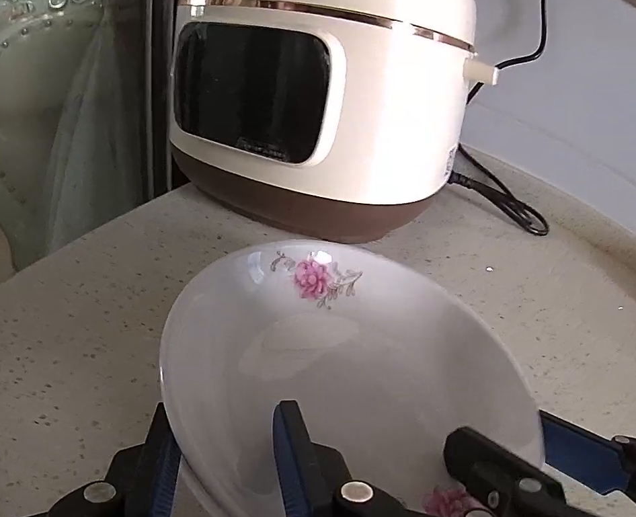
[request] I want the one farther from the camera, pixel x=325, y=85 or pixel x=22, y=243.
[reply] pixel x=22, y=243
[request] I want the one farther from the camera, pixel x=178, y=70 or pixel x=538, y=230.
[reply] pixel x=538, y=230
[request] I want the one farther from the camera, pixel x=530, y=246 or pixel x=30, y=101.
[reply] pixel x=30, y=101
